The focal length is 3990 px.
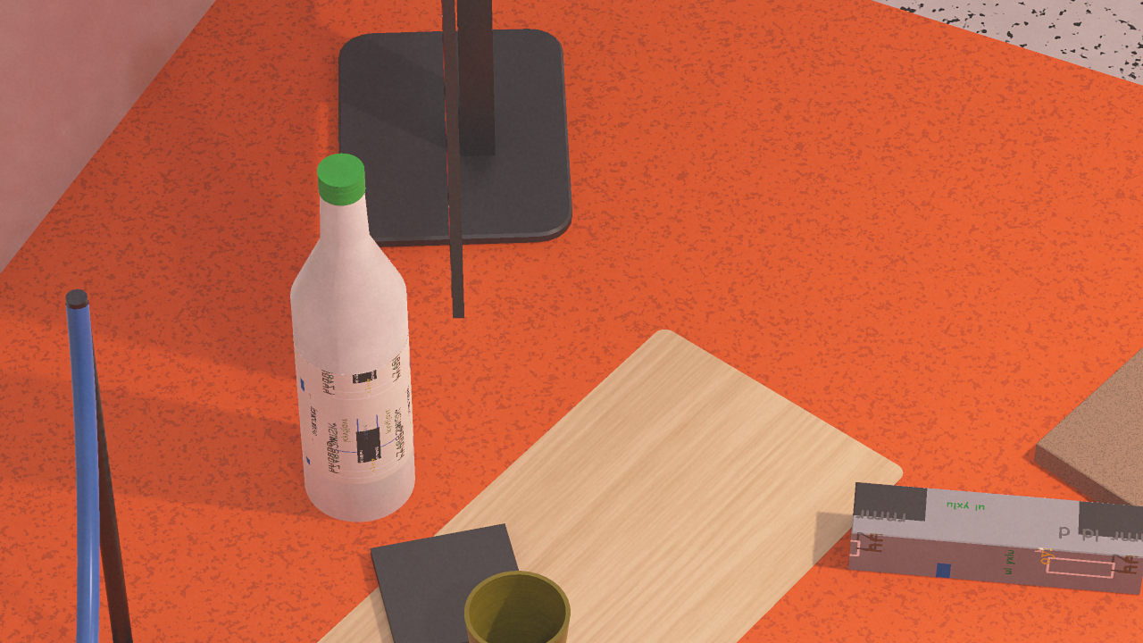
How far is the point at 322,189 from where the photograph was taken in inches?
99.25

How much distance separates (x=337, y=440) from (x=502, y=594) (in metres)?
0.176

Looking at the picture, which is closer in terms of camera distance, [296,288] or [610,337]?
[296,288]

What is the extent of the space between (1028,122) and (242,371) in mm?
625

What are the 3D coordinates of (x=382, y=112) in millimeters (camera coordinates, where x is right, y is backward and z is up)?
(-141, -2974, 155)

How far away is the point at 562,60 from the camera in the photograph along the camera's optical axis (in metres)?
3.013

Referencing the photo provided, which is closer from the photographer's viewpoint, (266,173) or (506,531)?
(506,531)

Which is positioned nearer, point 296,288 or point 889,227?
point 296,288

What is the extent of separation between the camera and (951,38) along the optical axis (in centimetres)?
304.2

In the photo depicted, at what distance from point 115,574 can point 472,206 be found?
0.518m

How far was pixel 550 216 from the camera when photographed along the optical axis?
9.516 ft

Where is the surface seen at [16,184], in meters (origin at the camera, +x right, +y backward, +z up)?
(-0.397, -2.853, 0.098)

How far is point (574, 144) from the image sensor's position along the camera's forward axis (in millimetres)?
2965

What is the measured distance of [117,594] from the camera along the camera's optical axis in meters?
2.517

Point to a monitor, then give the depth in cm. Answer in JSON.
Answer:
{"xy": [493, 134], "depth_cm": 292.7}

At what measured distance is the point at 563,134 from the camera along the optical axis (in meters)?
2.958

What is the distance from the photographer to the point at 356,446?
2660 mm

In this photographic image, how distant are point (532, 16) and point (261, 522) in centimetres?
53.7

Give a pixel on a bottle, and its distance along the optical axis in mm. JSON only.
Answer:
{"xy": [352, 359], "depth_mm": 2597}
